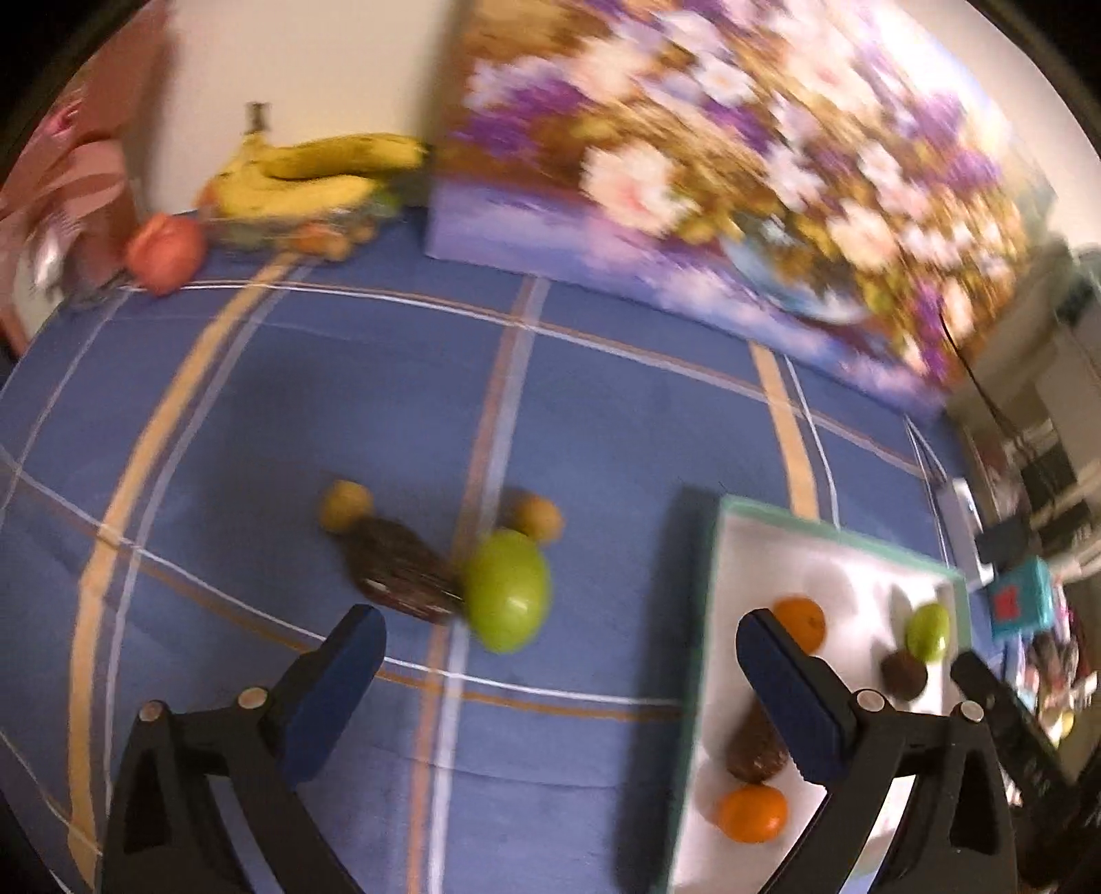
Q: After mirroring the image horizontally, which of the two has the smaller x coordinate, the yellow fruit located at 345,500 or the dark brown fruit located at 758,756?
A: The dark brown fruit.
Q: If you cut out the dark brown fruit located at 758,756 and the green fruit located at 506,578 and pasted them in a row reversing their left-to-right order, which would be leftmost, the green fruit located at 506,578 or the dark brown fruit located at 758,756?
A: The dark brown fruit.
